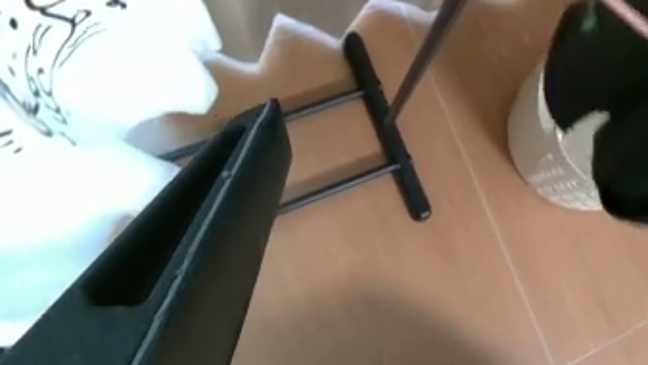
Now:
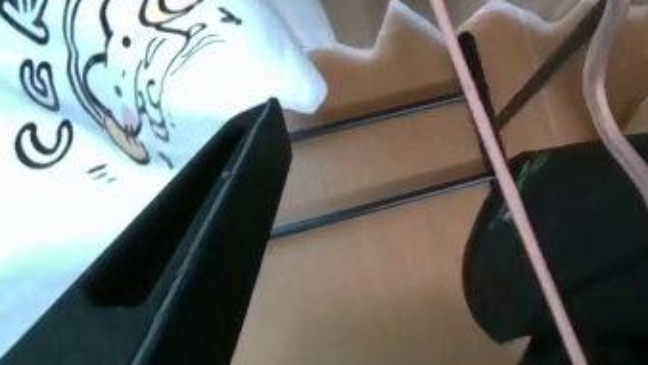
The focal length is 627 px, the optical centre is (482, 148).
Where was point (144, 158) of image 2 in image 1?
[48, 132]
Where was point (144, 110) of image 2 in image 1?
[38, 94]
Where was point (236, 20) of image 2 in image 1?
[121, 3]
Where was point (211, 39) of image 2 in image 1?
[96, 28]
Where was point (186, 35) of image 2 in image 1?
[72, 23]
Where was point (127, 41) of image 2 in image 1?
[14, 22]
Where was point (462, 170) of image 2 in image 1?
[364, 163]
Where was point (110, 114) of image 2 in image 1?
[7, 89]
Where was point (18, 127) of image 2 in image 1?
out of view
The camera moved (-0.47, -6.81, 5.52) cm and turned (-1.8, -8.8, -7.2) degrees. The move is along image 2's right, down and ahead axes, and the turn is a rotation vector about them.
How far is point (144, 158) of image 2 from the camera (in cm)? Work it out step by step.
In image 1: (48, 132)
Lens distortion: too large to triangulate
Estimated depth ≈ 43.0 cm
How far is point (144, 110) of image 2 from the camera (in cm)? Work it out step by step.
In image 1: (38, 94)
Lens distortion: too large to triangulate
Estimated depth ≈ 47.1 cm
